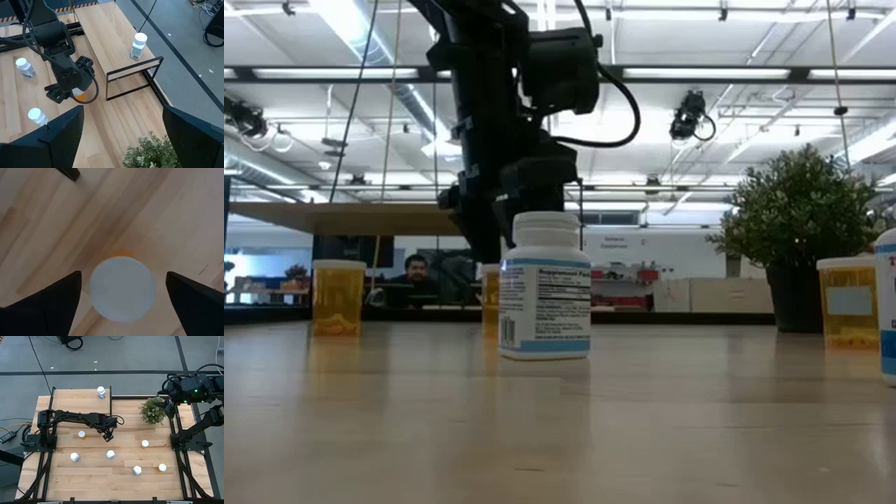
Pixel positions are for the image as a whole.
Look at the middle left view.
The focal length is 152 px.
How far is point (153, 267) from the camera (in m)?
0.163
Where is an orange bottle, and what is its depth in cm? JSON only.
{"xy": [122, 288], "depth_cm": 9.8}
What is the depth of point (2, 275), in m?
0.173
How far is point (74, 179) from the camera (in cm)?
15.4
